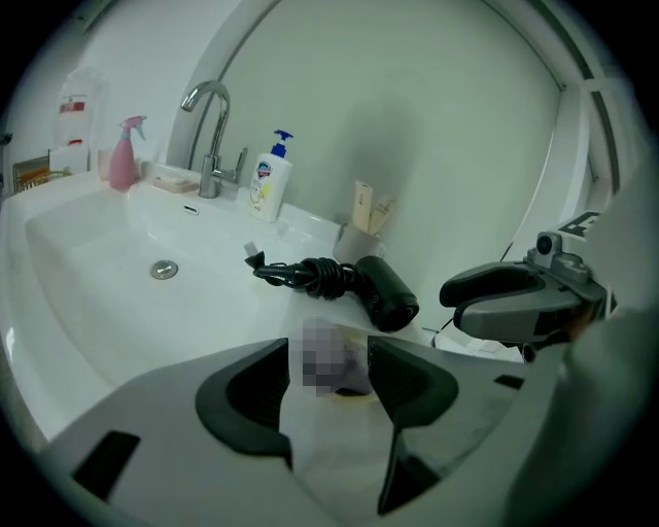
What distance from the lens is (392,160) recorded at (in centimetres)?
45.2

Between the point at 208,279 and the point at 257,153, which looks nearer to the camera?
the point at 208,279

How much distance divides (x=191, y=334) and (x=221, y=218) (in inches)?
9.86

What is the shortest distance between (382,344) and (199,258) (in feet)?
1.412

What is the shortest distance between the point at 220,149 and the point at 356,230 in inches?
22.54

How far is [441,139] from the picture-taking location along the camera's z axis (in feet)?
1.314

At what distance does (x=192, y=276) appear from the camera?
0.293 m

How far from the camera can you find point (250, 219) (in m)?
0.327

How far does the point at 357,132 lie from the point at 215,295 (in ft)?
2.011

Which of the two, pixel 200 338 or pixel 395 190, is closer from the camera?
pixel 200 338

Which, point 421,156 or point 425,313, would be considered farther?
point 425,313

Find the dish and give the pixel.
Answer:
(356, 398)

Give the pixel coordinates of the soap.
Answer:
(332, 355)

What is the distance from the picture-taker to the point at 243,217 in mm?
322

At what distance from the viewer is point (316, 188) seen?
1.639ft

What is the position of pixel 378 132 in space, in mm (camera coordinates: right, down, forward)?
(162, -430, 410)

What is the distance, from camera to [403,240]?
1.942 ft

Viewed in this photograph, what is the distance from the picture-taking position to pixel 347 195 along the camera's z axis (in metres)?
0.508

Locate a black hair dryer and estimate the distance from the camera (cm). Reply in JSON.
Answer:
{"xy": [381, 288], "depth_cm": 21.3}

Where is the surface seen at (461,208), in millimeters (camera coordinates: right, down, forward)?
(558, -230, 518)
